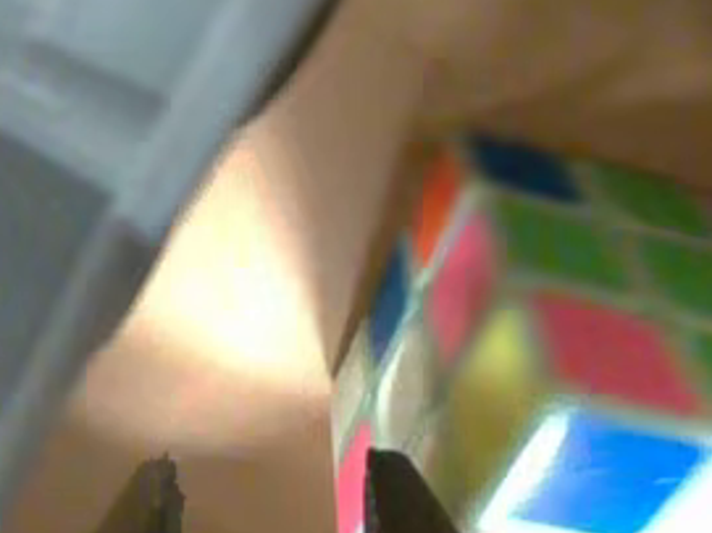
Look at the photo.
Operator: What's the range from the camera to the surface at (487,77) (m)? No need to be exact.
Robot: Approx. 0.12 m.
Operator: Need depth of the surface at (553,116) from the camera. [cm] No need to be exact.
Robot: Approx. 13 cm.
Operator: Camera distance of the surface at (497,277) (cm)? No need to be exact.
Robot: Approx. 9 cm.
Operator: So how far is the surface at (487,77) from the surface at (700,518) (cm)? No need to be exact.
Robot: Approx. 6 cm.
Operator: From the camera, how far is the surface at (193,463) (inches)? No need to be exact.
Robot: Approx. 7 in.
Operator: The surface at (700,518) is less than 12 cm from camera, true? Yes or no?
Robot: Yes.
